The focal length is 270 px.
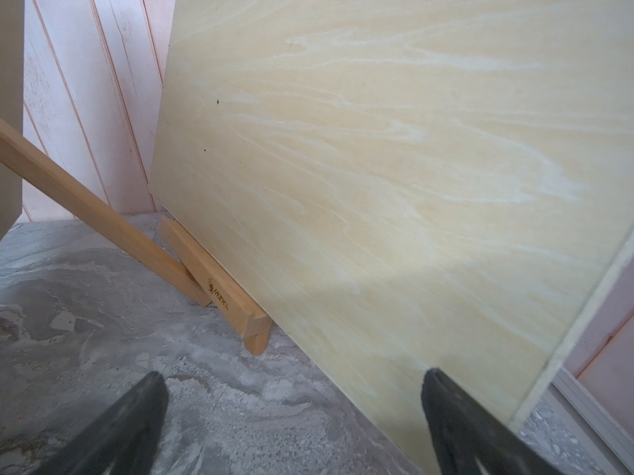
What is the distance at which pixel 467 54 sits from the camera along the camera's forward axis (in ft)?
0.396

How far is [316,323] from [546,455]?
0.563ft

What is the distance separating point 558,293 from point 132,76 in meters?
0.523

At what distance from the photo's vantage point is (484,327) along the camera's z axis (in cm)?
11.8

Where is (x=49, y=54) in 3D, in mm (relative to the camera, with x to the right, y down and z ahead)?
(-387, -247, 351)

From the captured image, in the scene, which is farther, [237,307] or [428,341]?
[237,307]

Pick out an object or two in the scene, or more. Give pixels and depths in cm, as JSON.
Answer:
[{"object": "slanted prop leg", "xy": [75, 198], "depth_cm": 18.1}]

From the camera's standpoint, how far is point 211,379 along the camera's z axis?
0.217 m

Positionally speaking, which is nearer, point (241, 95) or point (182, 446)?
point (182, 446)

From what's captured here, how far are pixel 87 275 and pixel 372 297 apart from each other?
35.7 cm

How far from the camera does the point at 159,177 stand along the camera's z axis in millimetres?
356

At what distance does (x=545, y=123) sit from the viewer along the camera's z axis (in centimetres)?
10.5

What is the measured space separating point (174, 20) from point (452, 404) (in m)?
0.450

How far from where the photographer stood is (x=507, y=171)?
0.112 meters

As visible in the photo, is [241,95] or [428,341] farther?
[241,95]

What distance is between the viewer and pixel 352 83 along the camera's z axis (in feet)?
0.519

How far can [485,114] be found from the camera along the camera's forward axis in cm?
11.7

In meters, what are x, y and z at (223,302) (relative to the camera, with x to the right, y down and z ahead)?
(-0.079, 0.050, 0.216)
